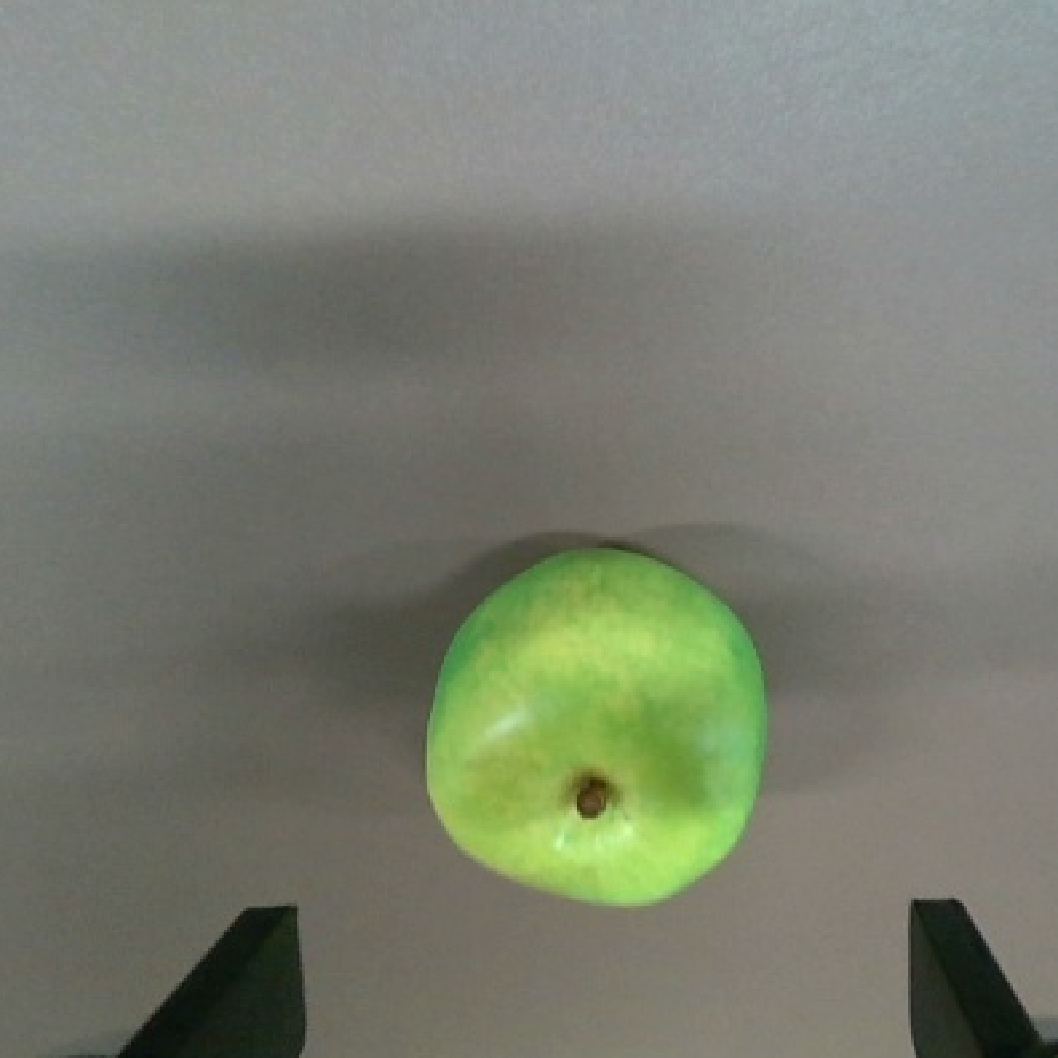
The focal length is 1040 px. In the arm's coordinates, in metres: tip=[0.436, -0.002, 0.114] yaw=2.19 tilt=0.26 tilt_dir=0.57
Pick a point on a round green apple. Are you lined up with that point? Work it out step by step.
Round green apple: at (597, 725)
Where the gripper would land: (621, 742)
Offset right in the picture ≈ -0.005 m
Offset up in the picture ≈ 0.003 m
Picture right, in the arm's axes = (cos(yaw), sin(yaw)) = (cos(2.19), sin(2.19)) = (-0.580, 0.814)
Picture up, in the arm's axes = (-sin(yaw), cos(yaw)) = (-0.814, -0.580)
Move = offset right * picture right + offset up * picture up = -0.005 * (-0.580, 0.814) + 0.003 * (-0.814, -0.580) = (0.000, -0.006) m
Target = tip + move = (0.436, -0.002) + (0.000, -0.006) = (0.436, -0.008) m
Distance to move = sqrt(0.000^2 + (-0.006)^2) = 0.006 m
Lined up (within 0.02 m)? 0.006 < 0.02, so yes
